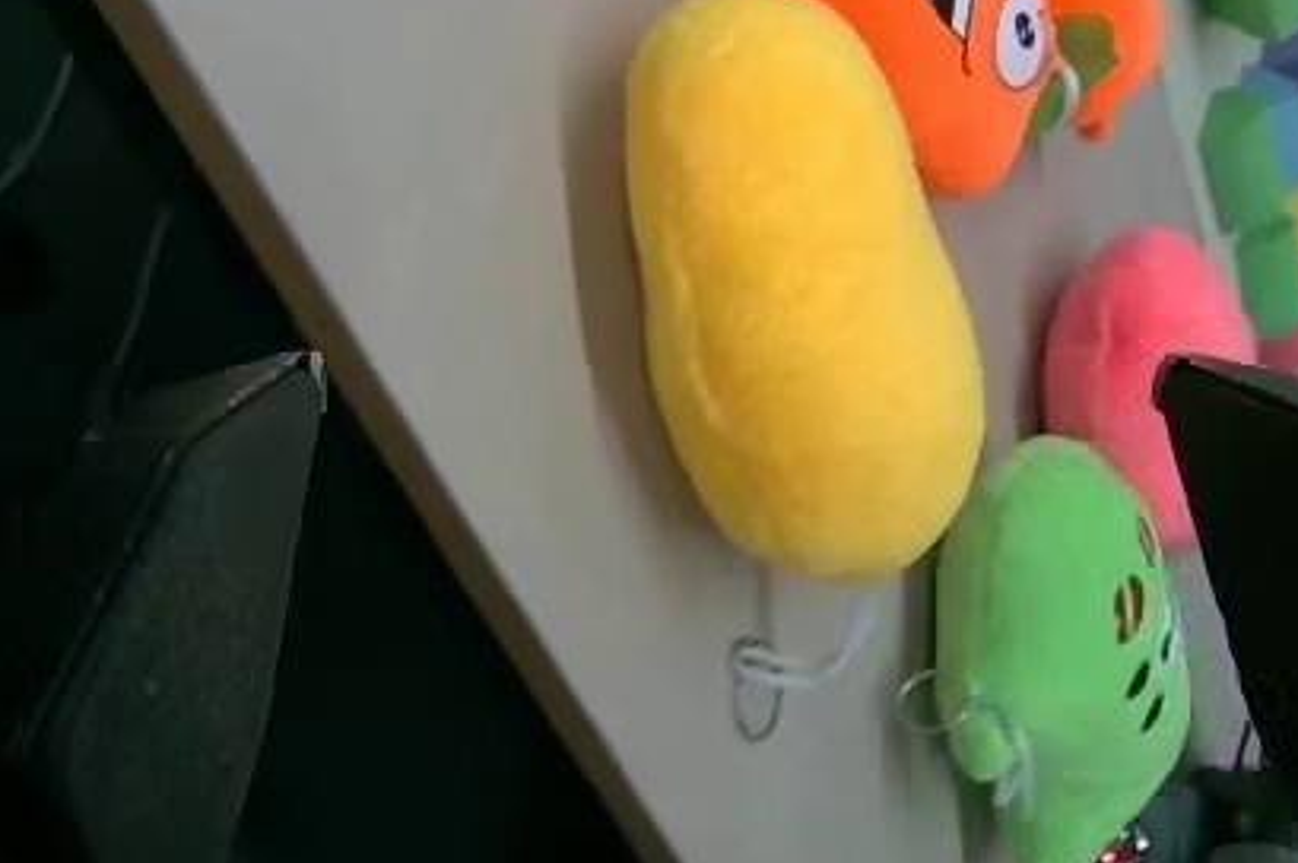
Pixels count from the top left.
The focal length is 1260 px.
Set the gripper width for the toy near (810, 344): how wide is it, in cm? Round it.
5 centimetres
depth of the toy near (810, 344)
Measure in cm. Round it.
21 centimetres
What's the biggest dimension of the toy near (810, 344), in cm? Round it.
11 centimetres
